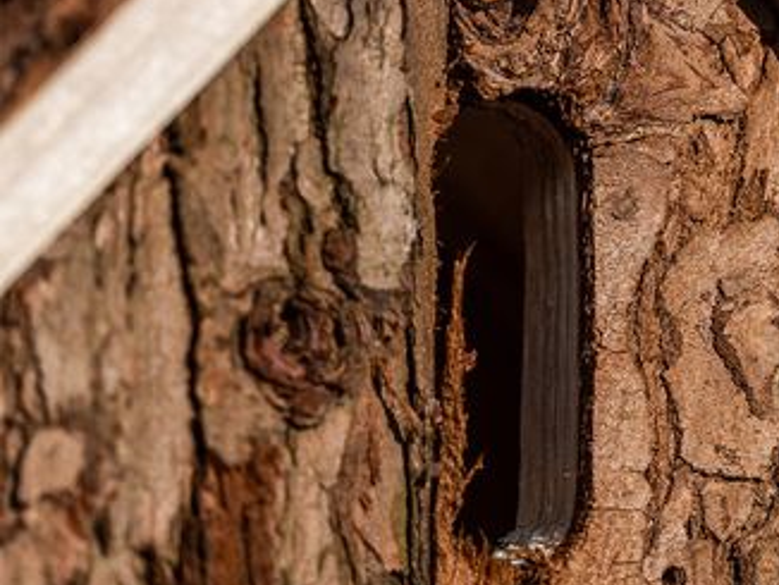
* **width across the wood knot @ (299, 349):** 0.6 inches
